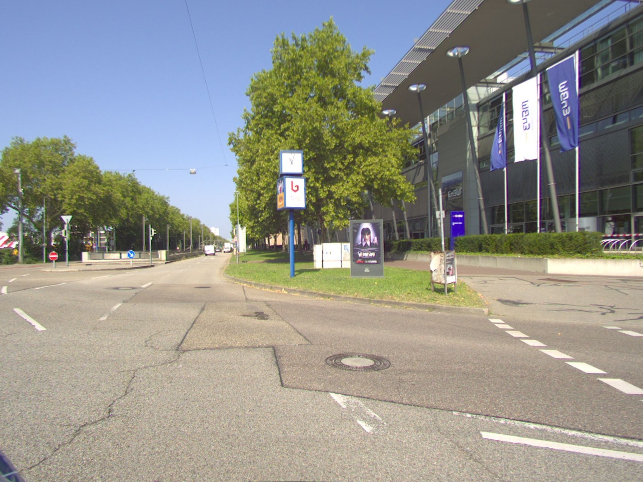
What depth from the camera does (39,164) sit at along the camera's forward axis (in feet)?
170

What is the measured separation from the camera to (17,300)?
33.5 ft

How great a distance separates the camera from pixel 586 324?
826 cm

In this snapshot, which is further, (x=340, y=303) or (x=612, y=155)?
(x=612, y=155)

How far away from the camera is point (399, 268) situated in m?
24.6

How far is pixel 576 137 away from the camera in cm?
2065

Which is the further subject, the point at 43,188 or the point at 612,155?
the point at 43,188

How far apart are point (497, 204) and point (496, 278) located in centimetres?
2959

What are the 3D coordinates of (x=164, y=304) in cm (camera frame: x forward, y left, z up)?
(1015, 407, -161)

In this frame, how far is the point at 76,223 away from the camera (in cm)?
6505

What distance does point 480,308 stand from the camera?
9425 mm

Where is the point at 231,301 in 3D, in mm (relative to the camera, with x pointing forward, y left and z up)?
(11269, 2563, -1659)

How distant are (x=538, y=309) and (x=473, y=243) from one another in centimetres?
1667

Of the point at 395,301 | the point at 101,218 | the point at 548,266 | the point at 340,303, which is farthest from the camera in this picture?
the point at 101,218

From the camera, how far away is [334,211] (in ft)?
90.9

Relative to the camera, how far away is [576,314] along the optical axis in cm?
935

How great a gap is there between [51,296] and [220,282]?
743 centimetres

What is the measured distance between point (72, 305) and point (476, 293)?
11.0m

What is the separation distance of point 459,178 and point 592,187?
15.9m

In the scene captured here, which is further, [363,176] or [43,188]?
[43,188]

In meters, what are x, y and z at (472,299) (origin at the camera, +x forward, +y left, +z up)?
(10.54, -3.84, -1.46)

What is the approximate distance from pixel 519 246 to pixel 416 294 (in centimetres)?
1303

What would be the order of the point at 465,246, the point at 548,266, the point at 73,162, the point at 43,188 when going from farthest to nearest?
1. the point at 73,162
2. the point at 43,188
3. the point at 465,246
4. the point at 548,266
